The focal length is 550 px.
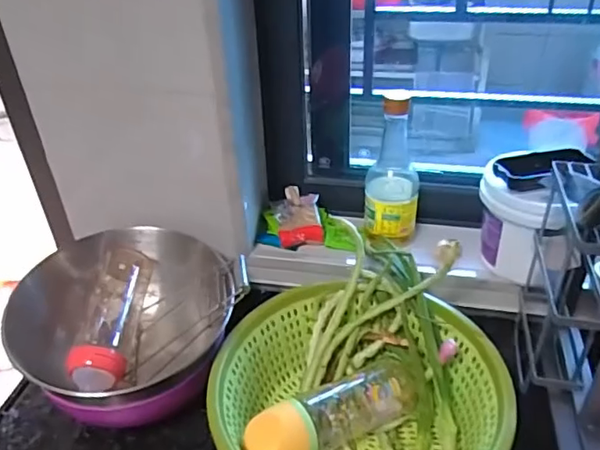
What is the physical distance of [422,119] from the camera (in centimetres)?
285.9

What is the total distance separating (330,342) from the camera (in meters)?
0.65

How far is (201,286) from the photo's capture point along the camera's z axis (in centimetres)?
63.8

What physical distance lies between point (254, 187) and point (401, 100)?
0.22 metres

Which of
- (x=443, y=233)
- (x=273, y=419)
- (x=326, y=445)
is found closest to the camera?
(x=273, y=419)

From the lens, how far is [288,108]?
717mm

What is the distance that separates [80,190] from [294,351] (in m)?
0.35

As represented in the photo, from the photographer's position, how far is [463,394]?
0.61 m

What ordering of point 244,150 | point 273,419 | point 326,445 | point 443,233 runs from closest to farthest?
point 273,419 < point 326,445 < point 244,150 < point 443,233

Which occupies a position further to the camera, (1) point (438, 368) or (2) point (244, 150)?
(2) point (244, 150)

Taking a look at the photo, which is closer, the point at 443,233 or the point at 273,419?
the point at 273,419

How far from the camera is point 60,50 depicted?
2.052ft

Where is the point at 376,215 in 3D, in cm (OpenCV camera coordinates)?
(9.7, -1.3, 69.6)

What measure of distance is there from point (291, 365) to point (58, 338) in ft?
0.93

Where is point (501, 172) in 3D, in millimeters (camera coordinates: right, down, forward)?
(227, -60, 618)

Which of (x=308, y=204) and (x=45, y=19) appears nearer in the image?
(x=45, y=19)

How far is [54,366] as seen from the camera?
0.63 m

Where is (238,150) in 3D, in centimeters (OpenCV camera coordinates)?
(-7.3, -8.9, 64.8)

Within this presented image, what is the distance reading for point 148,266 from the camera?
0.70 m

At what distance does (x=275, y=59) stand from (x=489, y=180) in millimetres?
297

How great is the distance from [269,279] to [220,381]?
0.21 metres

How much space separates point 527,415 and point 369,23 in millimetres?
551

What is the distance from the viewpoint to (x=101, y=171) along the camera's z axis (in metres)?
0.70
